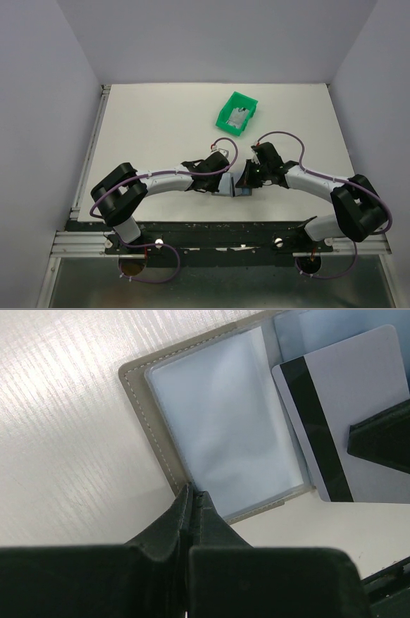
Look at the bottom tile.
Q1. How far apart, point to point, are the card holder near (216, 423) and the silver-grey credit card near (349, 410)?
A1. 6 cm

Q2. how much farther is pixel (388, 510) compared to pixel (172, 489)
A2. 3 cm

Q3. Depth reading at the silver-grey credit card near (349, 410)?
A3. 13 cm

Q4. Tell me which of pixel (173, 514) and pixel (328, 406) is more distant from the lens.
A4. pixel (328, 406)

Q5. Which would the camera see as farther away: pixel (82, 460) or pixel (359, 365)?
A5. pixel (82, 460)

